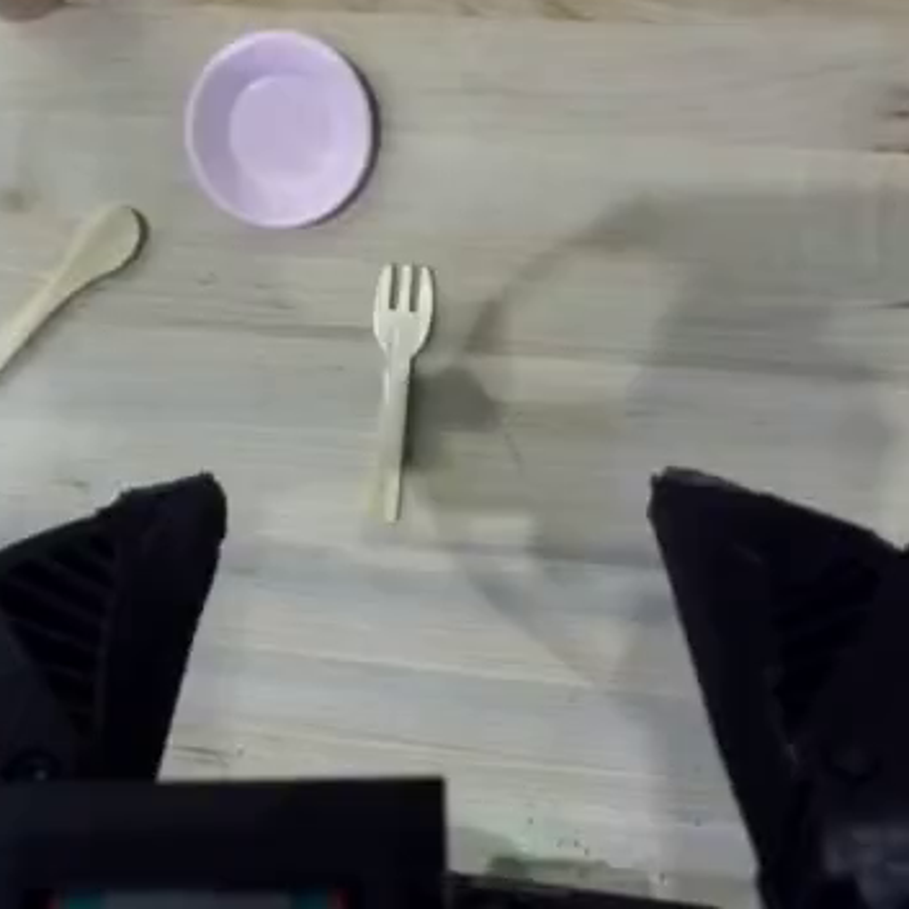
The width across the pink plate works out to 0.079m.
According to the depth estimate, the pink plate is 0.394m from the camera.
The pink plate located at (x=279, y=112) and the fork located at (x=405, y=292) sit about 0.091m from each other.
